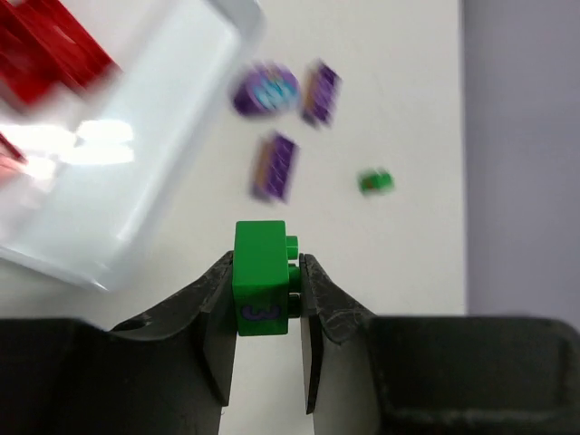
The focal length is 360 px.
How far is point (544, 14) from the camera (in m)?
0.62
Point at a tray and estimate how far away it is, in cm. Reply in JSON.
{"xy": [110, 151], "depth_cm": 27.3}
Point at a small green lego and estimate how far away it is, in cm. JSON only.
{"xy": [265, 276], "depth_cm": 12.2}
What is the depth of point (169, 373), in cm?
5.7
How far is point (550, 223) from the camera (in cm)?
65.0
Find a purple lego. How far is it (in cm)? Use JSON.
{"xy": [268, 91], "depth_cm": 33.3}
